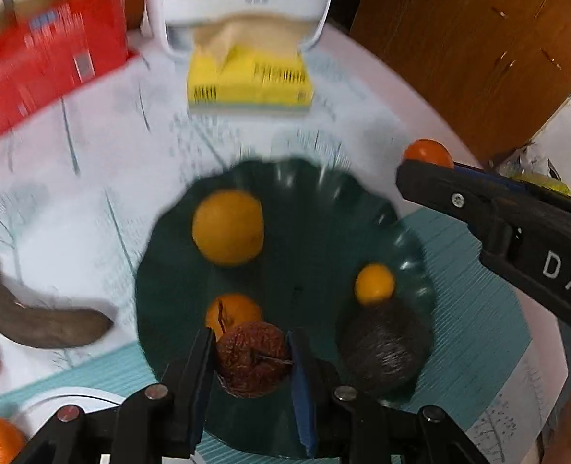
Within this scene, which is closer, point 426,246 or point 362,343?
point 362,343

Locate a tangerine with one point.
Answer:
[0,439]

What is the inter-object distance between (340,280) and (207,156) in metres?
0.17

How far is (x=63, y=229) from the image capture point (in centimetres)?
20.9

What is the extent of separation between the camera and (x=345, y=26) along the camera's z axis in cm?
203.3

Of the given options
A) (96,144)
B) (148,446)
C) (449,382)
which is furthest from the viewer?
(96,144)

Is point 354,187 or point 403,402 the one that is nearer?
point 403,402

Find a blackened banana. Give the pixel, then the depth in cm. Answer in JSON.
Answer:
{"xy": [42, 317], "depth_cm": 14.8}

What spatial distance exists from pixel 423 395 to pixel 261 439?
0.15 m

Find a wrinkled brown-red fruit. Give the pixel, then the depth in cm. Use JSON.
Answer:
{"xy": [253, 362], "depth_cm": 9.8}

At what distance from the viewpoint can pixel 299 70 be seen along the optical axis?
291mm

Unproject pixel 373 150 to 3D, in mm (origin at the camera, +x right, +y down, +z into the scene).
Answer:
(105, -97, 329)

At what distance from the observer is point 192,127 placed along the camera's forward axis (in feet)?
0.94

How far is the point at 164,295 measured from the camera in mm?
188

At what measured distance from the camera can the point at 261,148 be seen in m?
0.29

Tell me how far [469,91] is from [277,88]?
1565mm

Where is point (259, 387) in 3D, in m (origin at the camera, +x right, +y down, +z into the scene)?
(-0.008, 0.057, 0.098)

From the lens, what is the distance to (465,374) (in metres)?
0.23

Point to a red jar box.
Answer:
(18, 58)

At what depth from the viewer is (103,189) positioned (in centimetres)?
23.5

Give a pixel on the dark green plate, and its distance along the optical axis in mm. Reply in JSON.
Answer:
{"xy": [311, 221], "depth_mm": 252}

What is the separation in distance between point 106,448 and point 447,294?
0.30 metres

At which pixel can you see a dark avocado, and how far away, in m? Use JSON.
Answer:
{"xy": [385, 350], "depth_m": 0.169}
